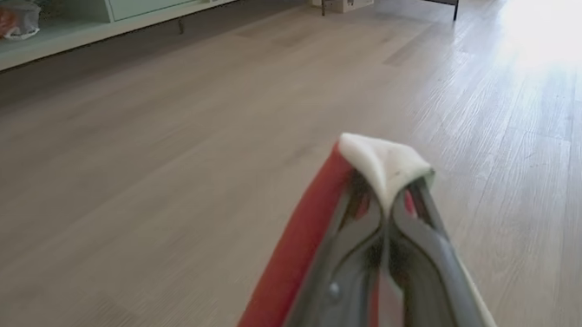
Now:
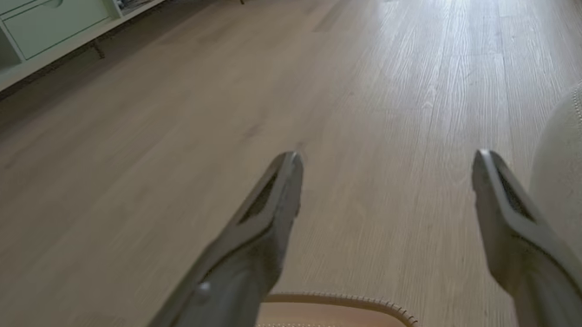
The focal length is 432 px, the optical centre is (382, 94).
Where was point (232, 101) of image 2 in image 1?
[290, 113]
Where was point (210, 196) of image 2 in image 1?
[246, 207]
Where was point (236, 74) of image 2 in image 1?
[299, 85]
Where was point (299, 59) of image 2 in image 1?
[363, 88]
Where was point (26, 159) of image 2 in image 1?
[89, 112]
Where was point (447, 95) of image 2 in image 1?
[505, 171]
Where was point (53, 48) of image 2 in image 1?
[143, 14]
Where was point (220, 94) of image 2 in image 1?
[280, 102]
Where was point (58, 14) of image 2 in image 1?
out of view
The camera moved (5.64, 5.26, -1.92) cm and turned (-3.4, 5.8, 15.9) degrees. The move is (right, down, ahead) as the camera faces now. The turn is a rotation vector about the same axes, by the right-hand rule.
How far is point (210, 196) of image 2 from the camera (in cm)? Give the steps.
In image 1: (246, 207)
Lens distortion: small
Corrected for the turn = (246, 207) rotated by (3.4, -5.8, -15.9) degrees = (233, 223)
Disparity in y = 223 - 196 = 27 px
Pixels from centre = 223 - 94 = 129 px
Depth = (focal length * move down - pixels from centre * move ahead) / disparity = (432 * 5.26 - 129 * (-1.92)) / 27 = (2272.32 - (-247.68)) / 27 = 2520 / 27 = 93.3 cm
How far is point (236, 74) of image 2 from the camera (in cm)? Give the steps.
In image 1: (299, 85)
Lens distortion: small
Corrected for the turn = (299, 85) rotated by (3.4, -5.8, -15.9) degrees = (250, 89)
Disparity in y = 89 - 74 = 15 px
Pixels from centre = 89 - 94 = -5 px
Depth = (focal length * move down - pixels from centre * move ahead) / disparity = (432 * 5.26 - (-5) * (-1.92)) / 15 = (2272.32 - 9.6) / 15 = 2262.72 / 15 = 150.8 cm
